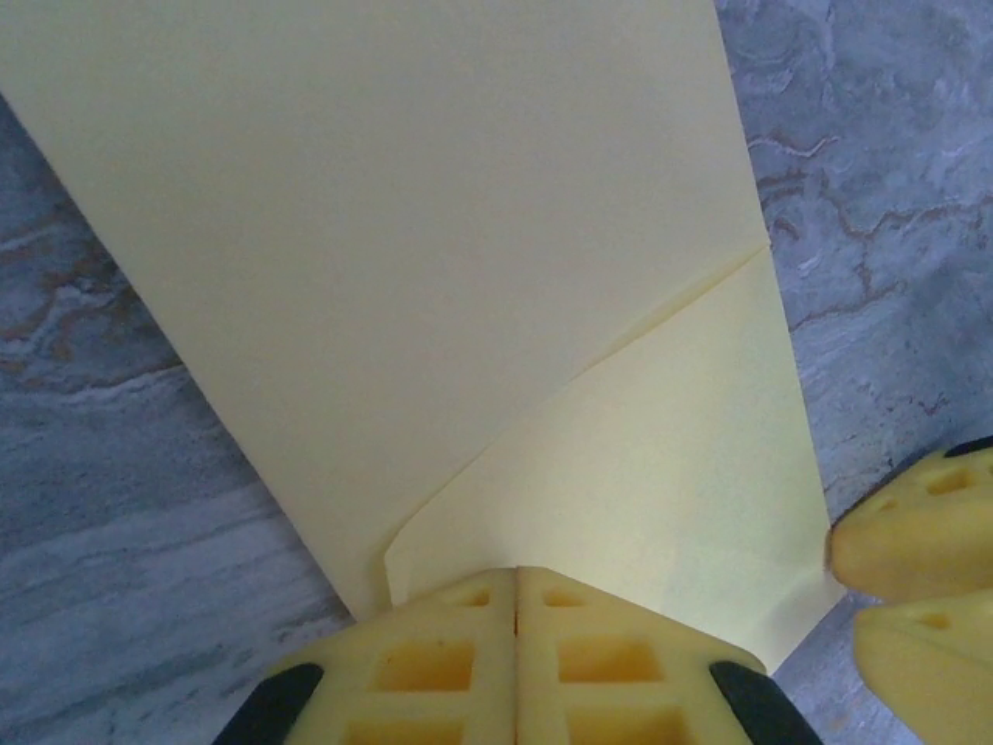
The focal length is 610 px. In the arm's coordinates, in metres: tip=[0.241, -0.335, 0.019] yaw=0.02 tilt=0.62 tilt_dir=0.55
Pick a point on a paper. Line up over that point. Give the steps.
Paper: pixel (388, 216)
Spot straight below the gripper: (498, 590)
Offset right in the picture ≈ -0.017 m
Offset up in the picture ≈ 0.057 m
Picture right, in the arm's axes = (cos(yaw), sin(yaw)) = (cos(0.02), sin(0.02)) = (1.000, 0.020)
Picture up, in the arm's axes = (-sin(yaw), cos(yaw)) = (-0.020, 1.000)
Move = offset right · picture right + offset up · picture up = -0.017 · (1.000, 0.020) + 0.057 · (-0.020, 1.000) = (-0.018, 0.057) m
Target = tip + move = (0.241, -0.335) + (-0.018, 0.057) = (0.223, -0.278) m
Length of the move = √((-0.018)² + 0.057²) = 0.060 m
Lined up before the move (within 0.02 m)? 0.060 ≥ 0.02, so no
